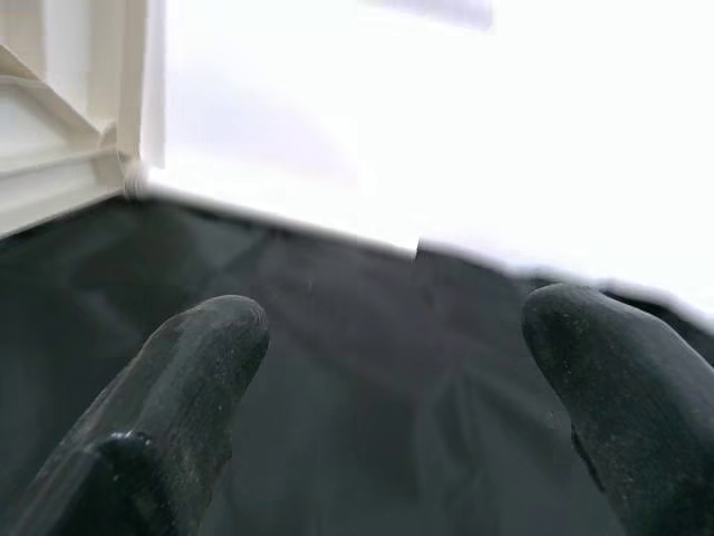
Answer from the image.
Of the point at 440,178 and the point at 109,139, the one sitting further away is the point at 440,178.
The point at 470,98 sits 23.8 inches from the camera.
For the point at 26,91 versus the point at 335,497, closer to the camera is the point at 335,497.
The point at 428,98 appears at a camera distance of 24.0 inches.
From the lens, the point at 453,91 is about 23.8 inches away.
